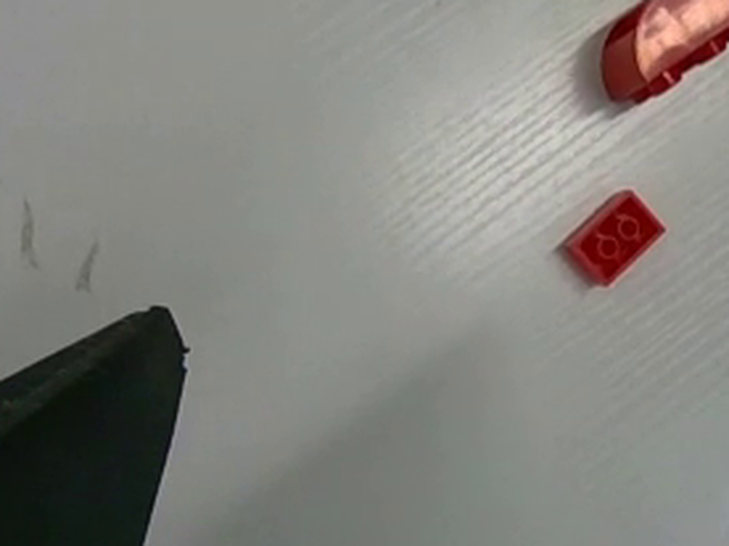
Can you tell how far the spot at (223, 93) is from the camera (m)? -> I'd say 0.286 m.
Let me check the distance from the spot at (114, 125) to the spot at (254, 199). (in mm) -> Roughly 41 mm in a straight line.
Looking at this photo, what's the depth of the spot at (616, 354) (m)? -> 0.292 m from the camera.
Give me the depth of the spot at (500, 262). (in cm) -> 29.0 cm or so.
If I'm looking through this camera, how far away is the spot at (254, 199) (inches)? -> It's about 11.3 in away.
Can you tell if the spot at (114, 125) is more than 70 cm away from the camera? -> no
